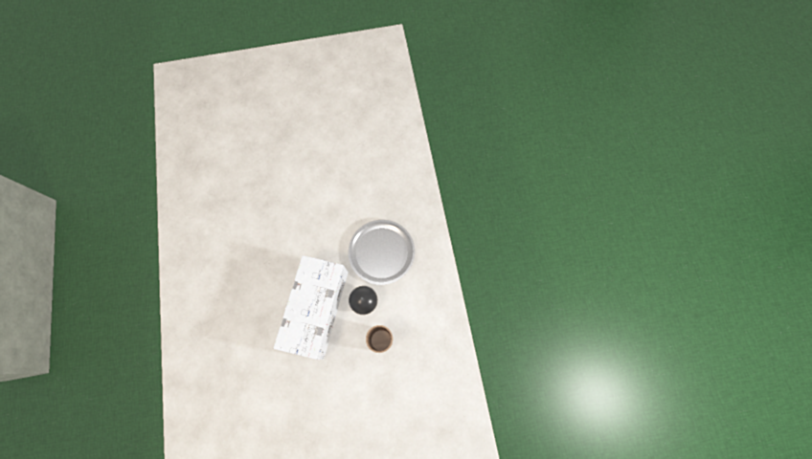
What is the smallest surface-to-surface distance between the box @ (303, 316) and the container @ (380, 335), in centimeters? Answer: 8.8
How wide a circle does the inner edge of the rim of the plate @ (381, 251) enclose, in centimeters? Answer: 15.1
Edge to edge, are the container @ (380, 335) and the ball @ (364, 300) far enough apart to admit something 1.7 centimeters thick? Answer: Yep
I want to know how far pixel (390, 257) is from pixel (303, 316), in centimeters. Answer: 24.8
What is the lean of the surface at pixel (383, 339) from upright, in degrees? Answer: 90
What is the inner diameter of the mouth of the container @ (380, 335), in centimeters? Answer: 5.2
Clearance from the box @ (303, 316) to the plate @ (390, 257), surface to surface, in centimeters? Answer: 1.4
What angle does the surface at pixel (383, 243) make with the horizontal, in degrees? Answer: 0
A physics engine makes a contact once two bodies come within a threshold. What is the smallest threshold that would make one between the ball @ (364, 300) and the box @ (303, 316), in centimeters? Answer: 2.4
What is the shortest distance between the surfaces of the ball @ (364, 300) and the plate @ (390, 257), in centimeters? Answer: 1.6
